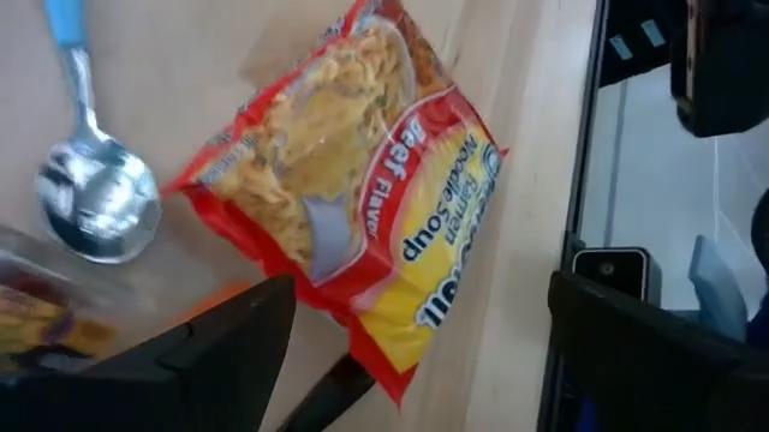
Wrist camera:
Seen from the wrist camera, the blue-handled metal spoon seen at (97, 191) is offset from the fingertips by 0.09 m to the left.
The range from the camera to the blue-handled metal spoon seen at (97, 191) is 0.11 m.
